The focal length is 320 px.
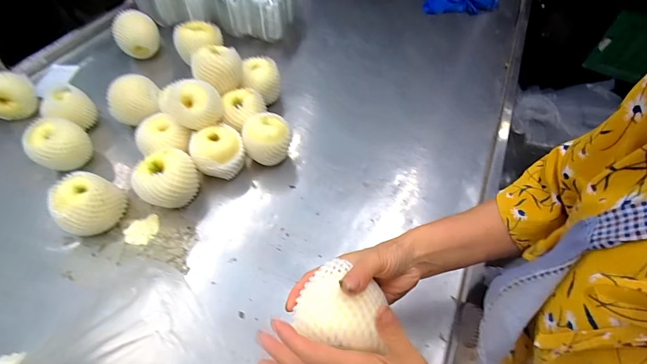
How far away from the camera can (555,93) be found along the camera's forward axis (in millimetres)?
1111

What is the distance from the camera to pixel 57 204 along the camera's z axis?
49.9cm

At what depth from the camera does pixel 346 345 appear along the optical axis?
0.887ft

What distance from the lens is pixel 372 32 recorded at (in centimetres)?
101.1

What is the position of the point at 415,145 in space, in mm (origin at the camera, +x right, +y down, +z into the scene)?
(201, -79, 707)

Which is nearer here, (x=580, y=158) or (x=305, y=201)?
(x=580, y=158)

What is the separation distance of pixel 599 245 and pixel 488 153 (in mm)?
500

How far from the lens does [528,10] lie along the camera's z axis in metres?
0.974

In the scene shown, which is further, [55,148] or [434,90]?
[434,90]

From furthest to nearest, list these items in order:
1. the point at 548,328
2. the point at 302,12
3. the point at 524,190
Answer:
the point at 302,12 → the point at 524,190 → the point at 548,328

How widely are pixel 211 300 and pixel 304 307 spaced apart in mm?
260

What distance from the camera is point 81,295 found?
503 mm

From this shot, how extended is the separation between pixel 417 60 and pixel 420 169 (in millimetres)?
416

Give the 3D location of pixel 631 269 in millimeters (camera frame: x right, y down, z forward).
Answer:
(177, 50, 187)

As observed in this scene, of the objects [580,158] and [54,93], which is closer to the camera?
[580,158]

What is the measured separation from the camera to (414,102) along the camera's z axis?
2.630 ft

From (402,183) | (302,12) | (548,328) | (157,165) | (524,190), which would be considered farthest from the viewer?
(302,12)

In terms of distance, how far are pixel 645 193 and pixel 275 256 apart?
0.455m

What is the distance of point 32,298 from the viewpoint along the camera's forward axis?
1.621ft

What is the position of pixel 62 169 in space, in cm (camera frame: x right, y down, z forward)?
(-50.0, -2.3, 62.1)

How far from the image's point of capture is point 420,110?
0.786 m

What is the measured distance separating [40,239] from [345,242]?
51.1cm

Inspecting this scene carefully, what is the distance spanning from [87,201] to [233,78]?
13.41 inches
